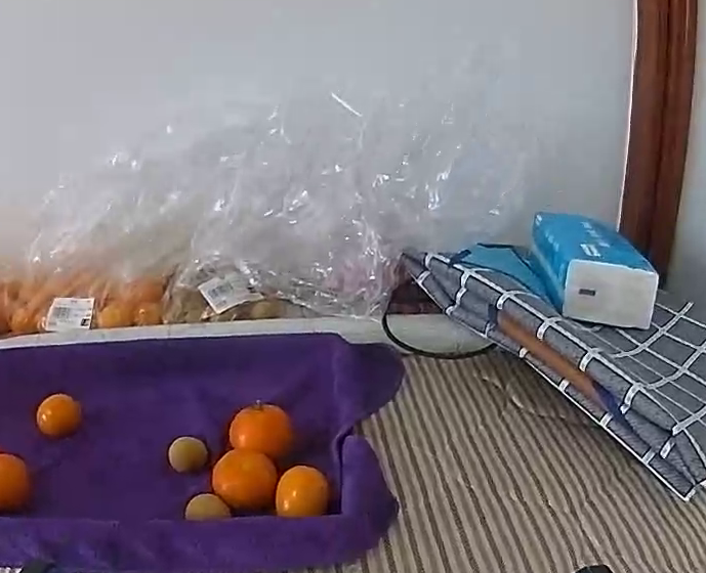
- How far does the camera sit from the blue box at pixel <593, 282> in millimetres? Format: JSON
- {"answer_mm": 517}
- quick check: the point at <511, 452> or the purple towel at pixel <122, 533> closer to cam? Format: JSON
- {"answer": "purple towel at pixel <122, 533>"}
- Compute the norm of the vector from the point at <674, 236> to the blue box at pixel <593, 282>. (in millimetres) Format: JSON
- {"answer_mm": 266}
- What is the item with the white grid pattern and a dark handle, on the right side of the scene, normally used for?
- Carrying things
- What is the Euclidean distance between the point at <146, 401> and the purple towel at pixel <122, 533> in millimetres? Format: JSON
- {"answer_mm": 166}
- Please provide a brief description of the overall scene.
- Several orange fruits and two small brownish round items lie on a purple cloth with raised edges. Behind it are clear plastic bags containing more round produce, set against a pale wall. To the right, a blue and white packet rests on a grid-patterned bag, which lies on a striped fabric surface.
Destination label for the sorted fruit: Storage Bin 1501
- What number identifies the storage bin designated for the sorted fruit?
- 1501
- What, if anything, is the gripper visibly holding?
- Nothing visible
